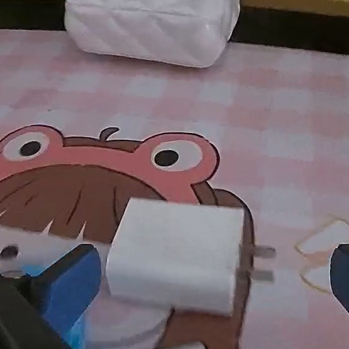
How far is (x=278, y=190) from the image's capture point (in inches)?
9.40

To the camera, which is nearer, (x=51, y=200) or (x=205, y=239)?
(x=205, y=239)

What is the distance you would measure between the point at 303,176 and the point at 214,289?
10.1 centimetres

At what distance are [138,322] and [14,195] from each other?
10.9 centimetres

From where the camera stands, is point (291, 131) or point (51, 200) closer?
point (51, 200)

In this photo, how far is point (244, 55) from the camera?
0.35 meters

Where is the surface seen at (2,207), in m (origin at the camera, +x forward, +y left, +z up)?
(0.239, 0.094, -0.019)

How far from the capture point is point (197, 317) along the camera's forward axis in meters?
0.18

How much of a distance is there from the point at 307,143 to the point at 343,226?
6.8cm

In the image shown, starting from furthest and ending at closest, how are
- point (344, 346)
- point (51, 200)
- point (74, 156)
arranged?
point (74, 156) → point (51, 200) → point (344, 346)

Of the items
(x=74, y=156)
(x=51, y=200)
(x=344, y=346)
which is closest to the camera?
(x=344, y=346)

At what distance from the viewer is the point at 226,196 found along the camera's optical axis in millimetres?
238

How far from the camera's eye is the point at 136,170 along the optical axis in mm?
257

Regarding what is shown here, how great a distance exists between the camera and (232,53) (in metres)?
0.35

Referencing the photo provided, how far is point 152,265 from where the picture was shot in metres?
0.18

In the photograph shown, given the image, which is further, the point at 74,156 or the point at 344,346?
the point at 74,156

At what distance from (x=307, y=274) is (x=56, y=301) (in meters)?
0.12

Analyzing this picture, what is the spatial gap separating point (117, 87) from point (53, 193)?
111 millimetres

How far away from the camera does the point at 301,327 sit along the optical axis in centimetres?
17.7

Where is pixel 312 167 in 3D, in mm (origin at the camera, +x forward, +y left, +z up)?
(251, -78, 4)

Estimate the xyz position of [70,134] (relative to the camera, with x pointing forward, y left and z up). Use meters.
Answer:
(0.287, 0.066, 0.025)

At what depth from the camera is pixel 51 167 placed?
263 millimetres

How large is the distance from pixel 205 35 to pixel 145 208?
158 mm
